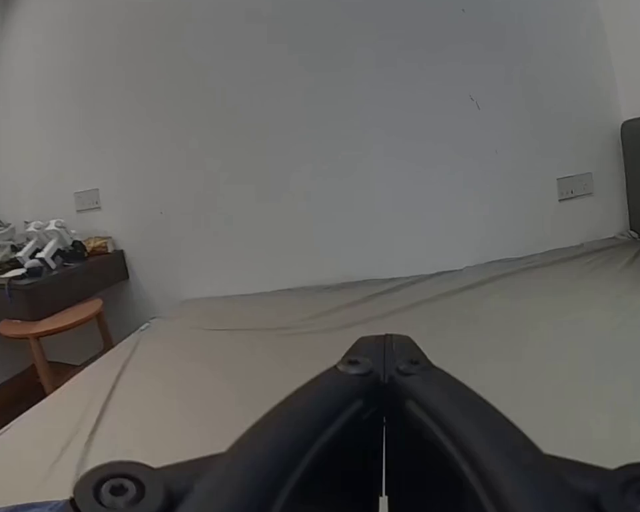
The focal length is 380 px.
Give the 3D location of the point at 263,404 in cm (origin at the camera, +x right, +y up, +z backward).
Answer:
(-13.0, -32.9, -80.6)

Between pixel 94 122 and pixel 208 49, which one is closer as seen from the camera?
pixel 208 49

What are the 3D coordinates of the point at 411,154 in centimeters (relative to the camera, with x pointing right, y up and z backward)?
(34.6, 38.3, -136.3)

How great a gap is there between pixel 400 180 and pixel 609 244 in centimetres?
91.3

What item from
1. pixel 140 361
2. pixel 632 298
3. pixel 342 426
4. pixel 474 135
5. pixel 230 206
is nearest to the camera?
pixel 342 426

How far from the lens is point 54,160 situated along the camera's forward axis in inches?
63.89

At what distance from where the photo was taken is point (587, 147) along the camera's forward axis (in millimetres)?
1237

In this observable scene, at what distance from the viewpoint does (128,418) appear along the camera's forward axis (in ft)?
2.54

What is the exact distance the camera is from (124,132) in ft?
5.01

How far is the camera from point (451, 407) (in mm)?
76

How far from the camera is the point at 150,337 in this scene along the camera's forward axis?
1.24 metres

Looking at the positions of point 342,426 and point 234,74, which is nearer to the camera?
point 342,426

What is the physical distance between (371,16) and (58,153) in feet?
5.40

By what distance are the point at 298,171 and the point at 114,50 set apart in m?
1.08

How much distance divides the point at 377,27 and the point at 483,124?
0.57m

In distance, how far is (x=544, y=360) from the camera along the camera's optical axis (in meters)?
0.71

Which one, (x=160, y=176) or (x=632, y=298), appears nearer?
(x=632, y=298)

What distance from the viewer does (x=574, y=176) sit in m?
1.28

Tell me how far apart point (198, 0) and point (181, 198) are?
863mm

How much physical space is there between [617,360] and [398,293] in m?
0.78

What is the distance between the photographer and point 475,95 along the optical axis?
1.27 meters

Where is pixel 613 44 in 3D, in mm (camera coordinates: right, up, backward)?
(1229, 847, -1071)

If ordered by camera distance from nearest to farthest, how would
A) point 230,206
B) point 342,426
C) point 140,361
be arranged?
point 342,426 → point 140,361 → point 230,206
